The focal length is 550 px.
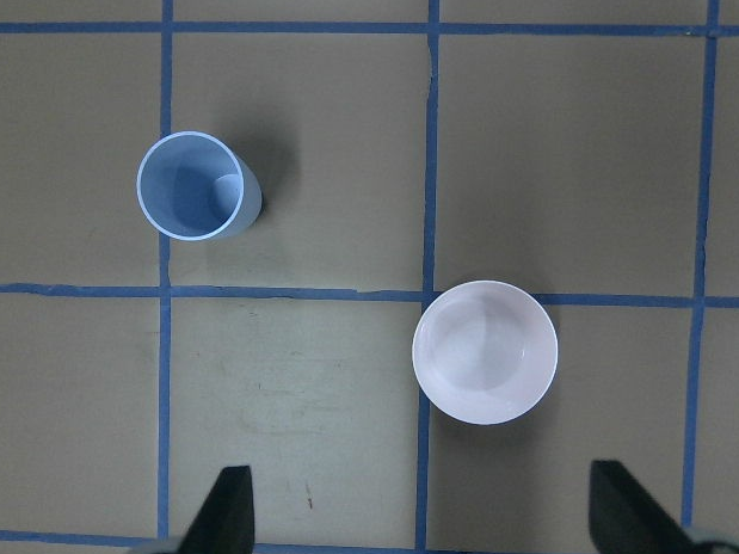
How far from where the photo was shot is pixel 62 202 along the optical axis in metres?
0.507

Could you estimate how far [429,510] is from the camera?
1.650 ft

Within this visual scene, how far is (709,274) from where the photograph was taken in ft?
1.588

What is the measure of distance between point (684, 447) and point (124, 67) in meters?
0.606

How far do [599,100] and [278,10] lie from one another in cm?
29.4

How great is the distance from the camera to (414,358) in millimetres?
460

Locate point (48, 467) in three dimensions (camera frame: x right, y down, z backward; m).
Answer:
(-0.299, 0.178, -0.517)

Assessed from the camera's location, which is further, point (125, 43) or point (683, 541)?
point (125, 43)

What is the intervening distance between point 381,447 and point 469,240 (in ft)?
0.666

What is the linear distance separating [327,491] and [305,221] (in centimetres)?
24.7

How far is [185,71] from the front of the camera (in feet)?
1.631

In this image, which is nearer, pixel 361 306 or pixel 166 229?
pixel 166 229

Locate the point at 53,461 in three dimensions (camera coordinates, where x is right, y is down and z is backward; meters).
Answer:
(-0.294, 0.172, -0.517)

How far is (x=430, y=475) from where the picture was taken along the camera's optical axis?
502mm

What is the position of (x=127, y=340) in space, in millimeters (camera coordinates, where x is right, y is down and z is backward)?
(-222, 59, -509)

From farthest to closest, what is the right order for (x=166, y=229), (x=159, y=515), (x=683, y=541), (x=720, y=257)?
(x=159, y=515) > (x=720, y=257) > (x=166, y=229) > (x=683, y=541)

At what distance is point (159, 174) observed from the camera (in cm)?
43.0

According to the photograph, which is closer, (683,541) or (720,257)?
(683,541)

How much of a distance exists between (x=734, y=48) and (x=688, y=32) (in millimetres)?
43

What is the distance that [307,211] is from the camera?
0.498 meters

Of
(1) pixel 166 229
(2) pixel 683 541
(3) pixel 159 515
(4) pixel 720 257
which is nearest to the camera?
(2) pixel 683 541

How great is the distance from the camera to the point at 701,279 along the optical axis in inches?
19.07
